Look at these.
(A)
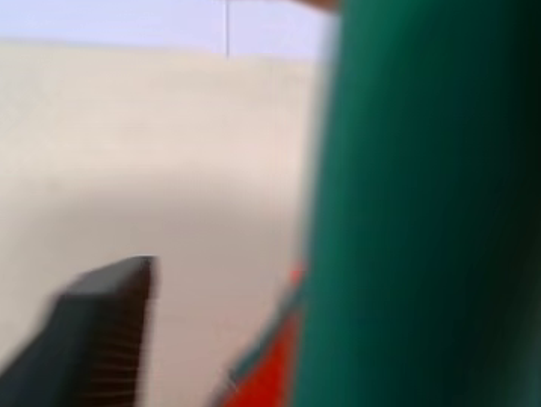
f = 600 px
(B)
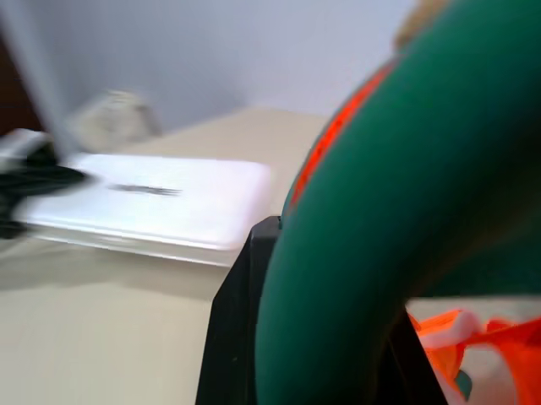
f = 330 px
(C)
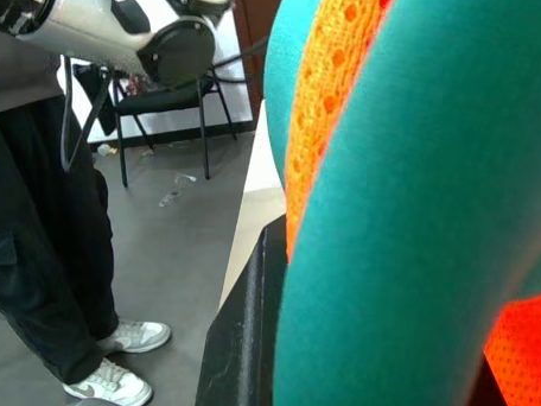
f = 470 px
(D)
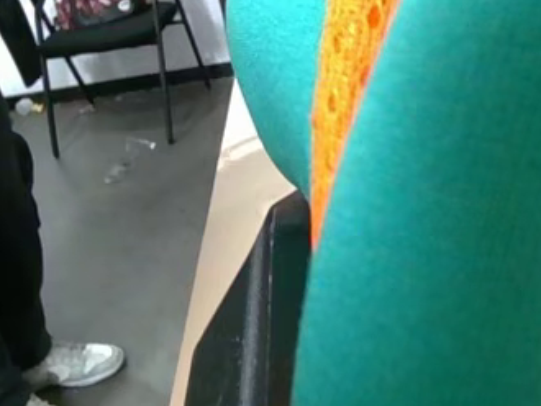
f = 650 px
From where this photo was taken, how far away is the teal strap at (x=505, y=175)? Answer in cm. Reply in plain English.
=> Estimated at 4.8 centimetres.
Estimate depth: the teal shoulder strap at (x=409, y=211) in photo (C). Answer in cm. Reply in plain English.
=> About 4.7 centimetres.
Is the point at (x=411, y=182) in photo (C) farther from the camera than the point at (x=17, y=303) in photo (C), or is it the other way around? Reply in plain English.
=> The point at (x=17, y=303) in photo (C), by depth.
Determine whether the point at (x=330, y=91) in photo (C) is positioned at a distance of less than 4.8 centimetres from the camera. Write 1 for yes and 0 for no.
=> 0
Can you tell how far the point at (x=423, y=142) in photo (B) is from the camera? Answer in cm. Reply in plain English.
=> Estimated at 4.5 centimetres.
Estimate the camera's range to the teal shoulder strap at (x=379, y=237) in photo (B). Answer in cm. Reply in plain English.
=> That's 4.8 centimetres.
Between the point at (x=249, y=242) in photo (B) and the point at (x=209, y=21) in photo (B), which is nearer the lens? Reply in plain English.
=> The point at (x=249, y=242) in photo (B) is closer to the camera.
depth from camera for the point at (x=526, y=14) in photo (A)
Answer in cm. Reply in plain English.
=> About 5.6 centimetres.
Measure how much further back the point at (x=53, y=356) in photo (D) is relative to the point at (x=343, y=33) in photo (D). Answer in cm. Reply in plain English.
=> 108.9 centimetres farther.
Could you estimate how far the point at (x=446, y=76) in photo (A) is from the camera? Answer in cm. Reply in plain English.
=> Its depth is about 5.8 centimetres.
